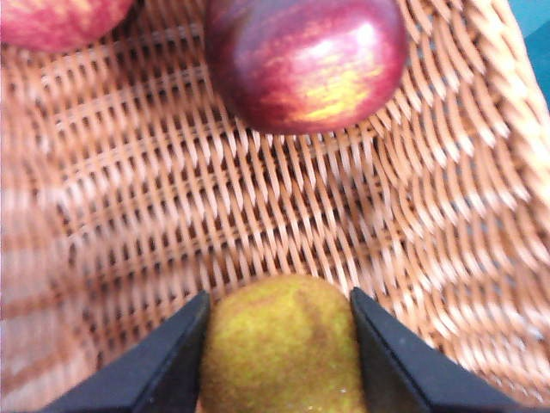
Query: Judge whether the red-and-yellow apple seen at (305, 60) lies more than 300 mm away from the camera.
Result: nope
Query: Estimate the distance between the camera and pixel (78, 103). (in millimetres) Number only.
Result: 157
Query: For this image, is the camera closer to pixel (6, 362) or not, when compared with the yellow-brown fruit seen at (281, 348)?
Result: nope
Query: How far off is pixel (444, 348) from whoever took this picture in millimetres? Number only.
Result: 158
